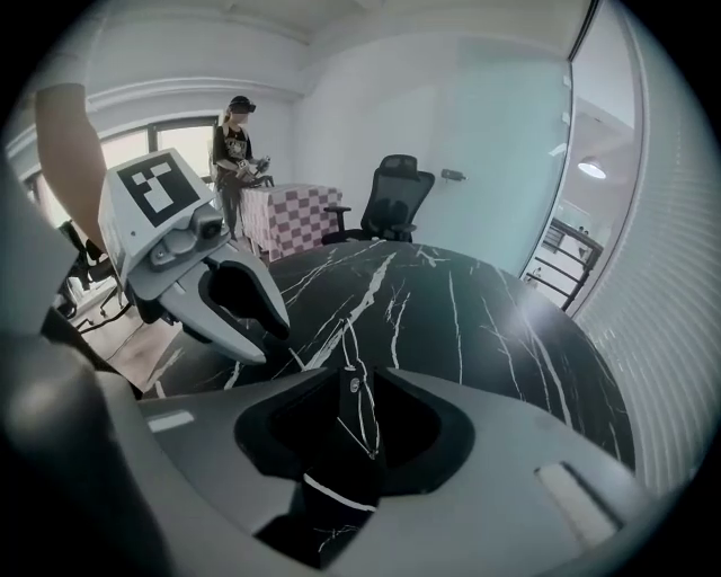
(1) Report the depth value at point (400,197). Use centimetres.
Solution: approx. 129.1 cm
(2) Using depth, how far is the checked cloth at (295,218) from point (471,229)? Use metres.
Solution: approx. 1.489 m
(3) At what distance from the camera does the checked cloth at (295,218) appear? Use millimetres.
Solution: approx. 1159 mm
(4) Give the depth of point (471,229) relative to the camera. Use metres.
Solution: approx. 1.318 m
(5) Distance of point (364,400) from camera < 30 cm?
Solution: yes
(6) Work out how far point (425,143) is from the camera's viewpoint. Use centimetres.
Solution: approx. 123.1 cm
